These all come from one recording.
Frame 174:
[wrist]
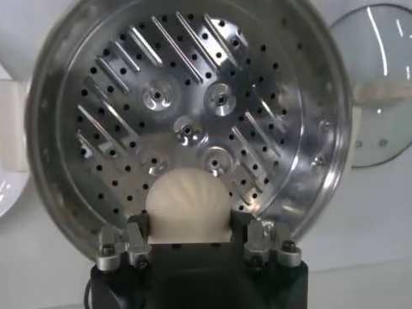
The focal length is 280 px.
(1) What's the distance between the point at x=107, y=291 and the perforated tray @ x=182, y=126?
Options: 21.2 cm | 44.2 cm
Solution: 21.2 cm
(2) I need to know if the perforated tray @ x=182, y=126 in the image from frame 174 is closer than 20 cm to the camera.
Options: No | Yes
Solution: No
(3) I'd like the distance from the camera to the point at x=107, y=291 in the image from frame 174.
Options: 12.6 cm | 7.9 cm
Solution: 12.6 cm
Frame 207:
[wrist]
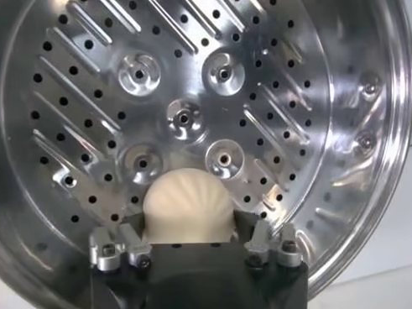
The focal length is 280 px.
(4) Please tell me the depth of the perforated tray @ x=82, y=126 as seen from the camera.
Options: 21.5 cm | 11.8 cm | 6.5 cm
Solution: 21.5 cm
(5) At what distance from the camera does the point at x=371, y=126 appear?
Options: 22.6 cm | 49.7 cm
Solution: 22.6 cm
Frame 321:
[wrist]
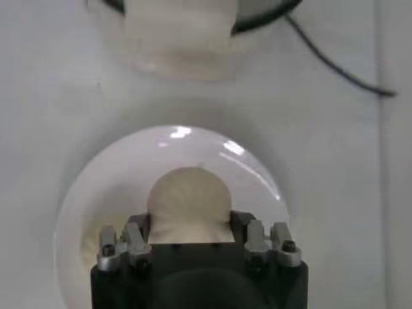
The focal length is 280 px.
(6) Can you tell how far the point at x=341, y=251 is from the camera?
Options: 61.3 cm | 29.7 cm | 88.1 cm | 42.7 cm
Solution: 42.7 cm
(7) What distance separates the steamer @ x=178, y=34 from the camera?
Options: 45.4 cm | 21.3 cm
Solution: 21.3 cm
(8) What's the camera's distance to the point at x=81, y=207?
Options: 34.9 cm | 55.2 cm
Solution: 34.9 cm
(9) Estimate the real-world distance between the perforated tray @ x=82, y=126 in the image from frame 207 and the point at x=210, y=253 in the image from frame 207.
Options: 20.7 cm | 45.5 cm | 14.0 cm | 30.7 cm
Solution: 14.0 cm
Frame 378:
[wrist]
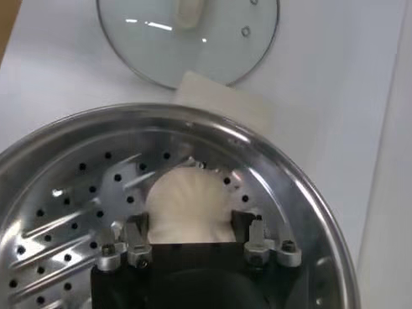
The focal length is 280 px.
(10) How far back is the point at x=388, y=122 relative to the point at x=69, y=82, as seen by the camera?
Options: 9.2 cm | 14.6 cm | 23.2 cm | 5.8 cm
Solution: 9.2 cm
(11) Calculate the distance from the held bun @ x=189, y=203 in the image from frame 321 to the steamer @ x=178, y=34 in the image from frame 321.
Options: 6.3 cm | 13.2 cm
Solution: 13.2 cm
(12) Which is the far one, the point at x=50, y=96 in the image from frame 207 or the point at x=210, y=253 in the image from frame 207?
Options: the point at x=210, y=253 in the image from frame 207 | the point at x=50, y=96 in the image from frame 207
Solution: the point at x=50, y=96 in the image from frame 207
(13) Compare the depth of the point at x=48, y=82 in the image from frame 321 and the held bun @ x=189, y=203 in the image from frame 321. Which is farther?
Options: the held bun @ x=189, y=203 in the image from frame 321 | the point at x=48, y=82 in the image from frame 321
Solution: the point at x=48, y=82 in the image from frame 321
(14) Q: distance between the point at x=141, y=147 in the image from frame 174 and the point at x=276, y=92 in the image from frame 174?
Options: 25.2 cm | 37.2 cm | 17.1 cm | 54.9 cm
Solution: 17.1 cm
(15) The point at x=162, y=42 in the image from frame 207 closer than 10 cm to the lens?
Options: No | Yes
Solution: No
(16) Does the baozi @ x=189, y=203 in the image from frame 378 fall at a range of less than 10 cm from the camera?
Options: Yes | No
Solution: No
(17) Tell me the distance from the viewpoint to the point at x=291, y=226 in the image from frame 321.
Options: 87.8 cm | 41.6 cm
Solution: 41.6 cm
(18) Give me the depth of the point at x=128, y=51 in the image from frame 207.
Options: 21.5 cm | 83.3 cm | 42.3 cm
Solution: 21.5 cm
